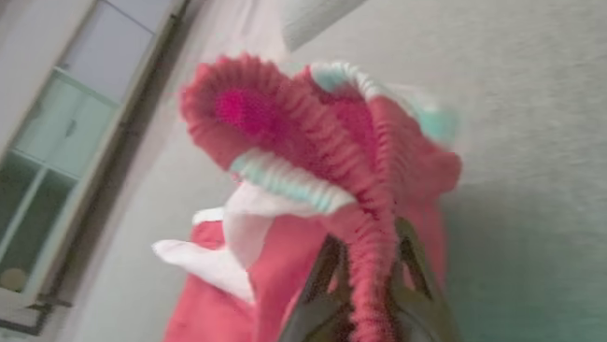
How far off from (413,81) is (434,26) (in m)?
0.042

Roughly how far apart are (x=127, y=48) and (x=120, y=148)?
0.548m

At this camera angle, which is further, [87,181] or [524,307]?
[87,181]

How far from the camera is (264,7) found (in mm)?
1944

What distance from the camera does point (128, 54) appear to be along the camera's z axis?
253.6 centimetres

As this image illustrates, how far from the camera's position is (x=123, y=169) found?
8.162ft

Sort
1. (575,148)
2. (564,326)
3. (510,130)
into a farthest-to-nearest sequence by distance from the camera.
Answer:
(510,130) → (575,148) → (564,326)

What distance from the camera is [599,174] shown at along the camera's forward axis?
144 millimetres

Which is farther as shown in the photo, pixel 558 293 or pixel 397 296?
pixel 558 293

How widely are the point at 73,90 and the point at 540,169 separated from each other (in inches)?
96.84

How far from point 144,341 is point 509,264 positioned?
31.8 cm

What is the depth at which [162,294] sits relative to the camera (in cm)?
39.0

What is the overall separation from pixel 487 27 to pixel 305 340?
0.681ft

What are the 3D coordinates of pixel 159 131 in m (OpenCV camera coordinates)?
(-0.674, -0.185, 2.296)

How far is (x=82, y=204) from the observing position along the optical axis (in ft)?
7.462

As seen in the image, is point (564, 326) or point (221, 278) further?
point (221, 278)

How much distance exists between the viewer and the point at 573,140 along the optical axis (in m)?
0.158

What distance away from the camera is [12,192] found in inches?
83.88

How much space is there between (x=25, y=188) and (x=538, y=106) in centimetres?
237.4

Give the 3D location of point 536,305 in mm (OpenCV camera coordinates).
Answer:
(77, 45, 142)

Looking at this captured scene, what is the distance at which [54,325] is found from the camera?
2177mm

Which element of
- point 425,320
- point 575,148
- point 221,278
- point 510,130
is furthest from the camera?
point 221,278

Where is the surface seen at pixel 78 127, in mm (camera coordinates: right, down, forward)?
(-1029, -197, 2284)
